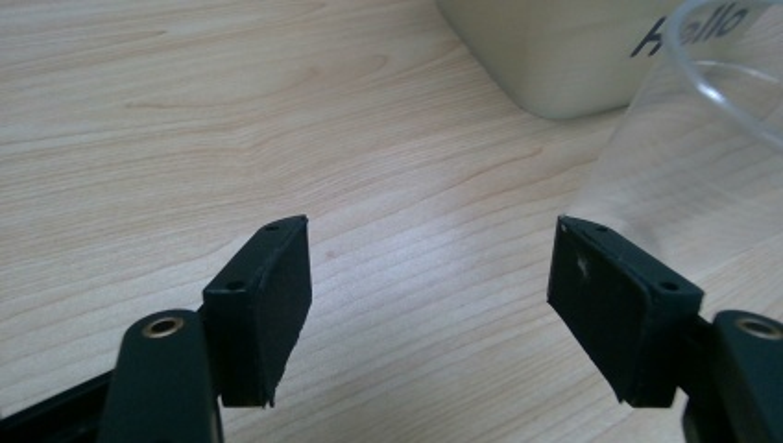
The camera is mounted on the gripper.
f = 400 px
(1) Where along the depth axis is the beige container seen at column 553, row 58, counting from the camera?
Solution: about 7.6 inches
